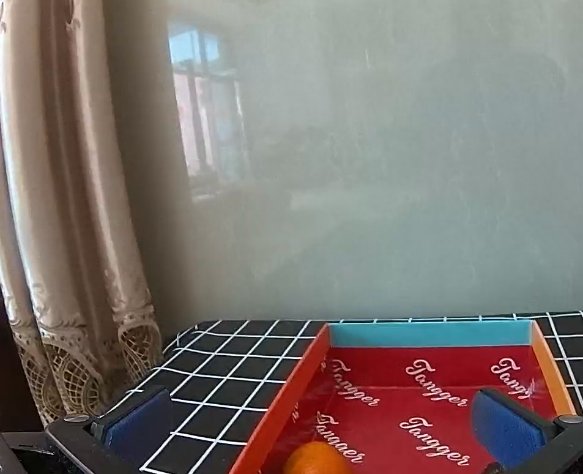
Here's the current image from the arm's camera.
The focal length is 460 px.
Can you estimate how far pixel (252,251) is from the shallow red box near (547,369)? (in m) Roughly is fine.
Around 0.41 meters
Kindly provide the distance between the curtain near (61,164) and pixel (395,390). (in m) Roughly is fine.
Around 0.49 meters
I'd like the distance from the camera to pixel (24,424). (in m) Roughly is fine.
Around 0.59 meters
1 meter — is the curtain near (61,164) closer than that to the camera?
Yep
